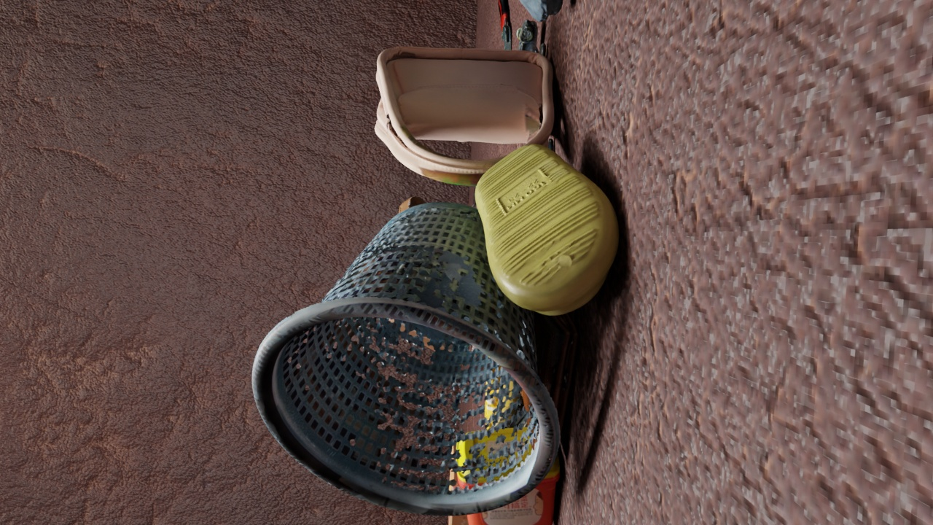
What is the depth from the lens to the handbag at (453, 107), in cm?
67.7
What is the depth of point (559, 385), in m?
0.576
